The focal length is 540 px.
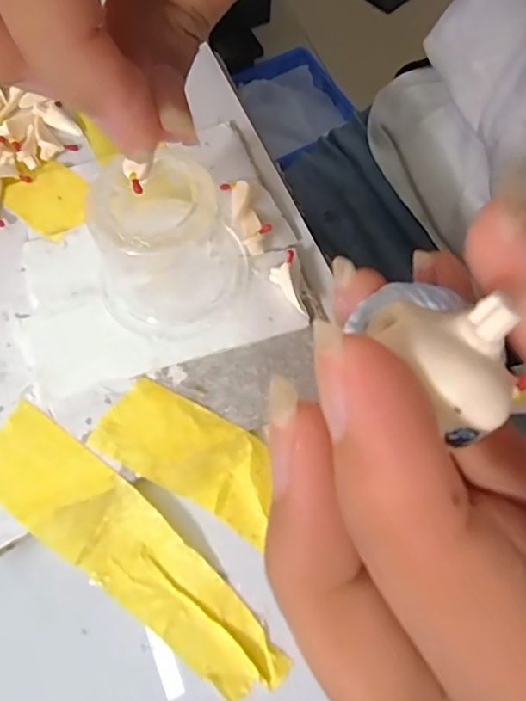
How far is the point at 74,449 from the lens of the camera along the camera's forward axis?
0.133 metres

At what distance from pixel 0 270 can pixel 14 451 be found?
1.94 inches

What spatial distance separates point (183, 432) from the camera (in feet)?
0.433

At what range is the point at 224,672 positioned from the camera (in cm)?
12.2

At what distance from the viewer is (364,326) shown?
0.078 m

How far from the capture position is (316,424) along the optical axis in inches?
2.90

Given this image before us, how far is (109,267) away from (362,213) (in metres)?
0.219

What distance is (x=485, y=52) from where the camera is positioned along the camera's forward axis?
0.236m

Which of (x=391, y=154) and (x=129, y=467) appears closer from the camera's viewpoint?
(x=129, y=467)

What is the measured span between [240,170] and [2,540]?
11.2cm

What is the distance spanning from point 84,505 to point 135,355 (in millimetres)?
35

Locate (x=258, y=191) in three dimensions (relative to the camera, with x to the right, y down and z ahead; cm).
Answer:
(-0.1, -4.7, 15.1)

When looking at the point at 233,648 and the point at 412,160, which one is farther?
the point at 412,160

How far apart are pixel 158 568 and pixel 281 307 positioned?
67 millimetres

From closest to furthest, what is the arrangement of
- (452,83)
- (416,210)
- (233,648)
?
(233,648) → (452,83) → (416,210)

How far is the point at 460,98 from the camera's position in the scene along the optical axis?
10.35 inches

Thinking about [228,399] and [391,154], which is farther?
[391,154]

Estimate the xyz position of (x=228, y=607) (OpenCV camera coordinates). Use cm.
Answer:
(-0.7, 5.5, 12.6)

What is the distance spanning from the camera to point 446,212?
11.29 inches

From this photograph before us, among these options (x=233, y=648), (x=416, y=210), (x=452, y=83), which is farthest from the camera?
(x=416, y=210)

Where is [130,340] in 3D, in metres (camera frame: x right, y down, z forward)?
(-0.033, -0.003, 0.137)

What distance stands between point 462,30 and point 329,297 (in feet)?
0.604

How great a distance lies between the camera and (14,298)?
0.144 meters
